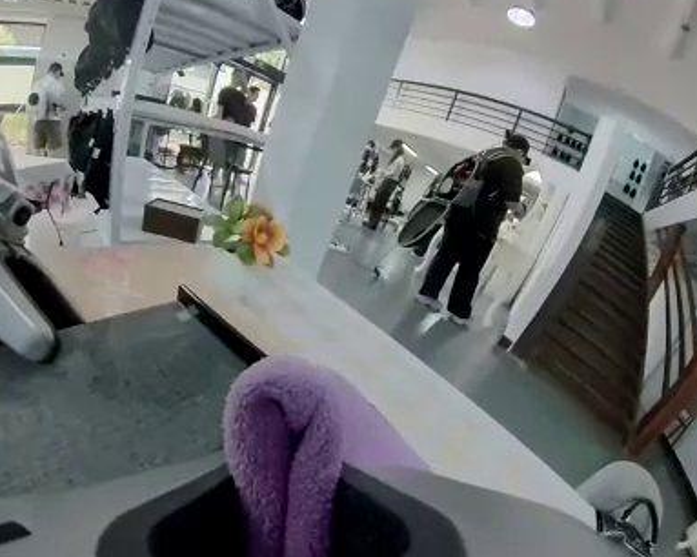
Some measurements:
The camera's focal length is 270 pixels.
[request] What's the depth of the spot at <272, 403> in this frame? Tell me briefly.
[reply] About 6.4 centimetres from the camera.
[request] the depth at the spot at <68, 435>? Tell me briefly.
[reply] The camera is 7.8 centimetres from the spot at <68, 435>.
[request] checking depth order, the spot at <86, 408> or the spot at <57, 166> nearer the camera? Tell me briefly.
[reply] That's the spot at <86, 408>.
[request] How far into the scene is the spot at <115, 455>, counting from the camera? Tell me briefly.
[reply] 8.6 centimetres or so.
